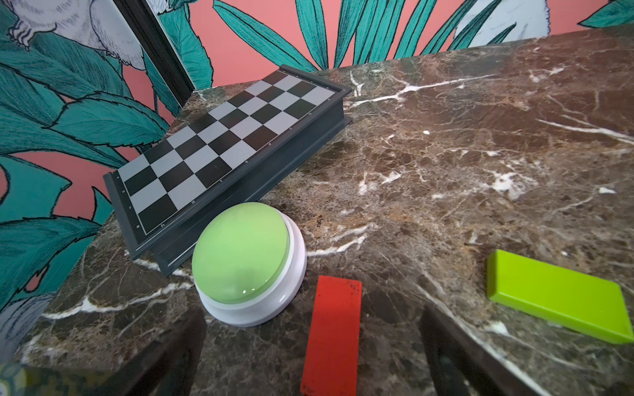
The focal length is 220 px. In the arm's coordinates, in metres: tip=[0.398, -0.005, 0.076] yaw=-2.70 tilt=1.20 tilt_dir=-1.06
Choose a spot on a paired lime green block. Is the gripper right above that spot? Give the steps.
Paired lime green block: pixel (564, 299)
Going straight down, the gripper lands at: (326, 340)
Error right in the picture: about 0.136 m
Error up in the picture: about 0.014 m
Picture right, in the arm's axes = (cos(yaw), sin(yaw)) = (cos(-2.70), sin(-2.70)) = (-0.904, -0.427)
Picture up, in the arm's axes = (-sin(yaw), cos(yaw)) = (0.427, -0.904)
Move = error right * picture right + error up * picture up = 0.136 * (-0.904, -0.427) + 0.014 * (0.427, -0.904) = (-0.117, -0.071) m
Goal = tip + move = (0.398, -0.005) + (-0.117, -0.071) = (0.281, -0.076) m
Distance to move = sqrt((-0.117)^2 + (-0.071)^2) = 0.137 m
Lined up (within 0.02 m)? 0.137 >= 0.02, so no
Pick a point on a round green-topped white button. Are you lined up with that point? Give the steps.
Round green-topped white button: pixel (241, 252)
Going straight down, the gripper lands at: (326, 340)
Error right in the picture: about -0.054 m
Error up in the picture: about 0.049 m
Picture right, in the arm's axes = (cos(yaw), sin(yaw)) = (cos(-2.70), sin(-2.70)) = (-0.904, -0.427)
Picture up, in the arm's axes = (-sin(yaw), cos(yaw)) = (0.427, -0.904)
Move = error right * picture right + error up * picture up = -0.054 * (-0.904, -0.427) + 0.049 * (0.427, -0.904) = (0.070, -0.021) m
Goal = tip + move = (0.398, -0.005) + (0.070, -0.021) = (0.468, -0.026) m
Distance to move = sqrt(0.070^2 + (-0.021)^2) = 0.073 m
Lined up (within 0.02 m)? 0.073 >= 0.02, so no
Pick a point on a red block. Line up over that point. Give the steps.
Red block: pixel (329, 377)
Going straight down, the gripper lands at: (326, 340)
Error right in the picture: about 0.001 m
Error up in the picture: about -0.016 m
Picture right, in the arm's axes = (cos(yaw), sin(yaw)) = (cos(-2.70), sin(-2.70)) = (-0.904, -0.427)
Picture up, in the arm's axes = (-sin(yaw), cos(yaw)) = (0.427, -0.904)
Move = error right * picture right + error up * picture up = 0.001 * (-0.904, -0.427) + (-0.016) * (0.427, -0.904) = (-0.008, 0.014) m
Goal = tip + move = (0.398, -0.005) + (-0.008, 0.014) = (0.390, 0.009) m
Distance to move = sqrt((-0.008)^2 + 0.014^2) = 0.016 m
Lined up to begin with (within 0.02 m)? 0.016 < 0.02, so yes
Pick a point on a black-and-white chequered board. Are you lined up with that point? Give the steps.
Black-and-white chequered board: pixel (166, 178)
Going straight down, the gripper lands at: (326, 340)
Error right in the picture: about -0.142 m
Error up in the picture: about 0.125 m
Picture right, in the arm's axes = (cos(yaw), sin(yaw)) = (cos(-2.70), sin(-2.70)) = (-0.904, -0.427)
Picture up, in the arm's axes = (-sin(yaw), cos(yaw)) = (0.427, -0.904)
Move = error right * picture right + error up * picture up = -0.142 * (-0.904, -0.427) + 0.125 * (0.427, -0.904) = (0.182, -0.052) m
Goal = tip + move = (0.398, -0.005) + (0.182, -0.052) = (0.580, -0.057) m
Distance to move = sqrt(0.182^2 + (-0.052)^2) = 0.189 m
Lined up (within 0.02 m)? 0.189 >= 0.02, so no
